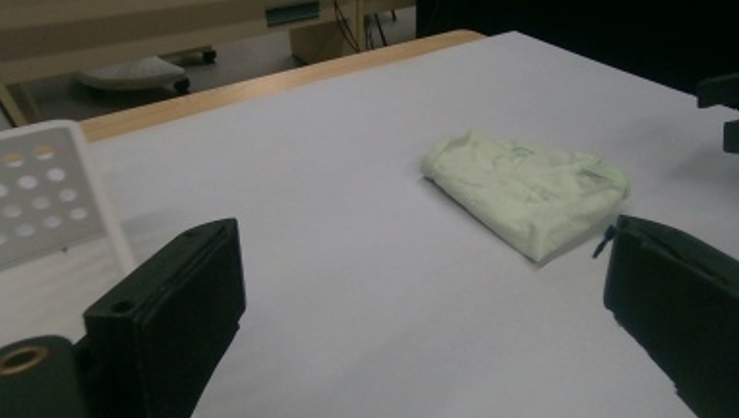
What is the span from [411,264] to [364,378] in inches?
3.41

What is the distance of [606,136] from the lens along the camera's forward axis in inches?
16.32

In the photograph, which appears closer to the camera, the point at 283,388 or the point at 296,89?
the point at 283,388

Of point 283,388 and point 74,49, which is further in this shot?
point 74,49

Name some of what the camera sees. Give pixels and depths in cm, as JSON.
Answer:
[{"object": "cloth", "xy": [527, 184], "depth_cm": 32.3}]

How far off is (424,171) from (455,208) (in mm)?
41

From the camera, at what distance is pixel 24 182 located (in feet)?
0.845

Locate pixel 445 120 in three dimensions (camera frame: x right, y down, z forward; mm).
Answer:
(79, -91, 433)

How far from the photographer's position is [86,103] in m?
1.692

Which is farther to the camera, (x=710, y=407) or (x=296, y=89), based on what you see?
(x=296, y=89)

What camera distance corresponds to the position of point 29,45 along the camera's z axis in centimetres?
113.5

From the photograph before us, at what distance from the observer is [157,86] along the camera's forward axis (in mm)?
1727

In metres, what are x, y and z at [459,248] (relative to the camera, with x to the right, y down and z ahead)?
(0.063, 0.028, 0.294)

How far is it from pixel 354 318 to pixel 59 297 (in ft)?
0.591

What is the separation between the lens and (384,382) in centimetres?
21.9

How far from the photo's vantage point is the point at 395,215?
1.047 feet

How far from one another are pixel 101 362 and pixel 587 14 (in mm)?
1203

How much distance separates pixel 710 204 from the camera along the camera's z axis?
1.092ft
